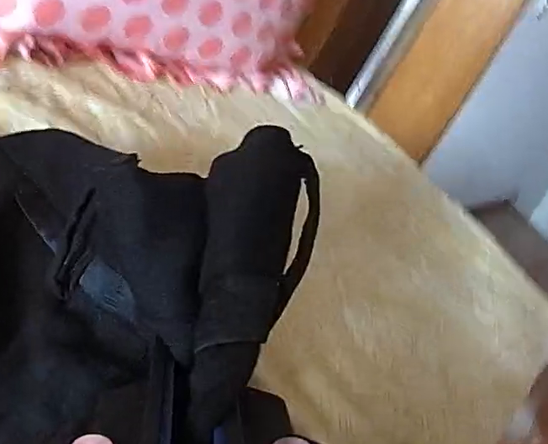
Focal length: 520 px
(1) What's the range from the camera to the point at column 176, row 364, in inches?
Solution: Somewhere near 4.2 inches.
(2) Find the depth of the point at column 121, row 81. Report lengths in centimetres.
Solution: About 45.0 centimetres from the camera.
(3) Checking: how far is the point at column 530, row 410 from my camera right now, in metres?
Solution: Close to 2.033 metres.
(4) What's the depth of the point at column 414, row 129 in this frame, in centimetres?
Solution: About 183.5 centimetres.
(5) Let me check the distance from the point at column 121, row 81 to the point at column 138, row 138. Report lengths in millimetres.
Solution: Looks like 94 millimetres.
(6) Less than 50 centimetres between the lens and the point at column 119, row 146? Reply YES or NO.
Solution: YES
